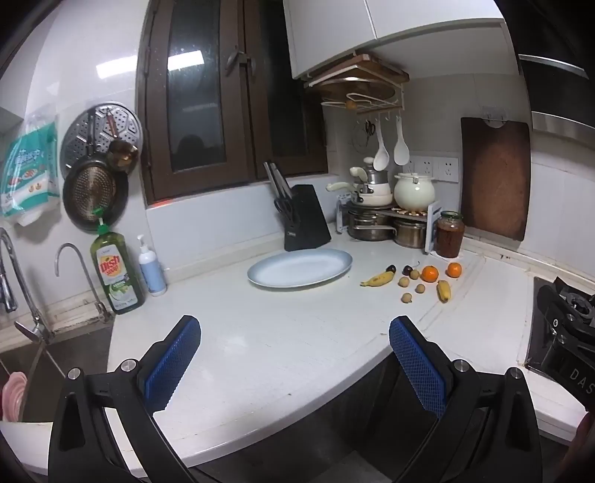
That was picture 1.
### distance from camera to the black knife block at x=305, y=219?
77.5cm

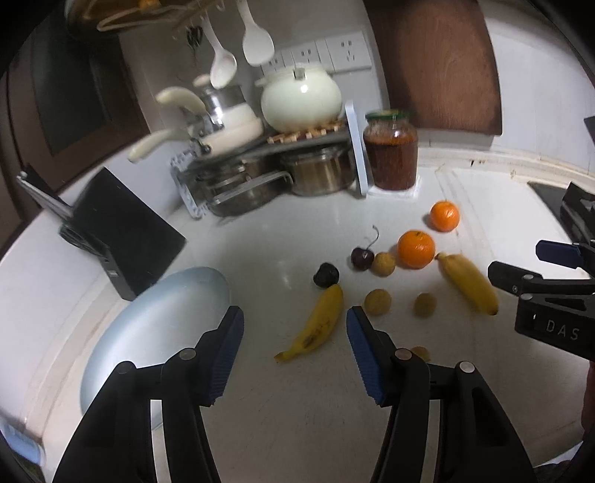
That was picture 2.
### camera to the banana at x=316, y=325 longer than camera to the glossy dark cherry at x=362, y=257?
Nope

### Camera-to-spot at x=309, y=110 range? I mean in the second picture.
34.4cm

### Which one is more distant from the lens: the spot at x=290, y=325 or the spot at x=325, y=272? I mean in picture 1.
The spot at x=325, y=272

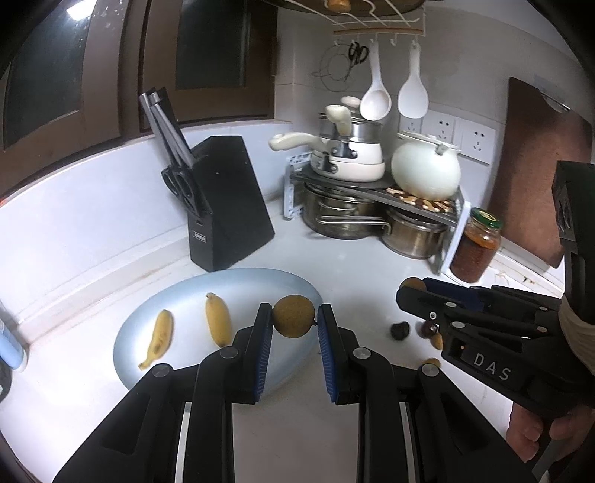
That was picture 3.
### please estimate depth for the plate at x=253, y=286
36.7cm

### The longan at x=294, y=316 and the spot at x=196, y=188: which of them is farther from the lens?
The spot at x=196, y=188

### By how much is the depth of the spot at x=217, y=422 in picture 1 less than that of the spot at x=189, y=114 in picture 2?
13.7cm

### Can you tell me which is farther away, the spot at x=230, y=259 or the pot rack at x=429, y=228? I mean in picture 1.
The spot at x=230, y=259

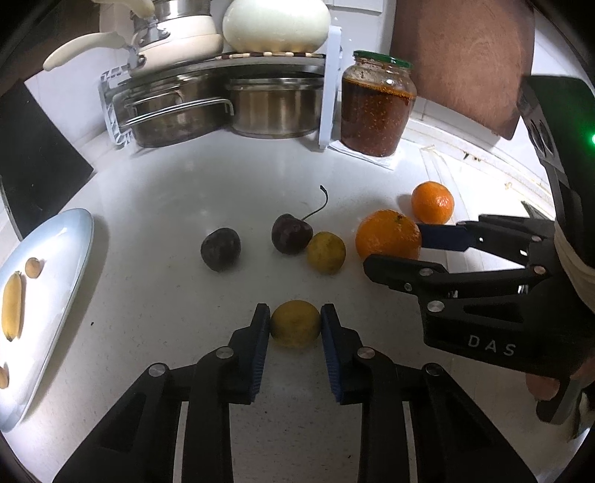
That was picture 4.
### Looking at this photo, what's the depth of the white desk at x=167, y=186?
22.4cm

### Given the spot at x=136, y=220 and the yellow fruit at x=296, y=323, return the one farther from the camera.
The spot at x=136, y=220

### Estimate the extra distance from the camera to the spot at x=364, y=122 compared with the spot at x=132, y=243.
8.1cm

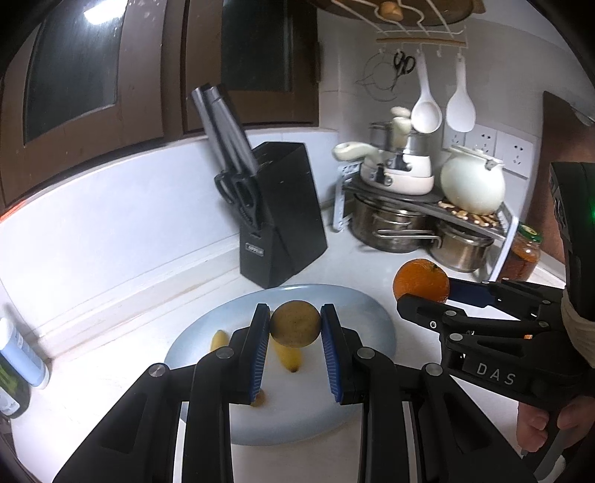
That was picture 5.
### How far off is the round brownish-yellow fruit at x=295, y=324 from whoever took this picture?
11.1cm

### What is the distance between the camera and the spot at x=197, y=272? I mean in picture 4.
15.4cm

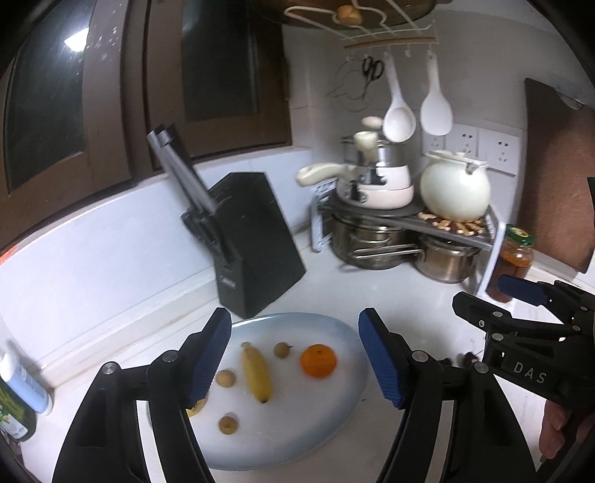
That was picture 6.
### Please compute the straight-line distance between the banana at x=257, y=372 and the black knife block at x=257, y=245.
18.5cm

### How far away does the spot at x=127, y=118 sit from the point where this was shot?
26.4cm

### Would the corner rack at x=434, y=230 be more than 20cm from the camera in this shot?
Yep

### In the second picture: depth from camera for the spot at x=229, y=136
39.0cm

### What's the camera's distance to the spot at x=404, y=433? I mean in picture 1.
41.8cm

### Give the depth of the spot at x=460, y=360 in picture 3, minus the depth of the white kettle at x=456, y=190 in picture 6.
-25.7cm

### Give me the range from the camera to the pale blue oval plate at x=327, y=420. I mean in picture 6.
20.9cm

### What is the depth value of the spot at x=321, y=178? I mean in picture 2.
41.9cm

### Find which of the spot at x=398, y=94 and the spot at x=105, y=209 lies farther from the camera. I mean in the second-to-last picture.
The spot at x=398, y=94

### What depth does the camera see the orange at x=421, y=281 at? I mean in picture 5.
14.5cm

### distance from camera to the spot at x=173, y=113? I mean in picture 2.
45.3cm

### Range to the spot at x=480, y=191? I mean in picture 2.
32.5cm

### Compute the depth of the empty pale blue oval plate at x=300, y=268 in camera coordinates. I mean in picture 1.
68.5cm

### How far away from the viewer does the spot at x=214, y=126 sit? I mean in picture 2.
37.5cm

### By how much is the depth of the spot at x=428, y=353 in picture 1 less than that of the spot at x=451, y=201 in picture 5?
32.0cm

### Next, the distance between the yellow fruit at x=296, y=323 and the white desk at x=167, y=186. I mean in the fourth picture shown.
21.5cm

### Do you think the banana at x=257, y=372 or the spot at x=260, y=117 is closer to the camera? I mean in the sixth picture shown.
The banana at x=257, y=372

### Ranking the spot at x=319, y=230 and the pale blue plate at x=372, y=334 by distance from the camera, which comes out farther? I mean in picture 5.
The spot at x=319, y=230

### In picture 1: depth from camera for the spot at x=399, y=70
50.8cm

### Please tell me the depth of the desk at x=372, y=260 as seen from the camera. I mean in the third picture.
45.5cm

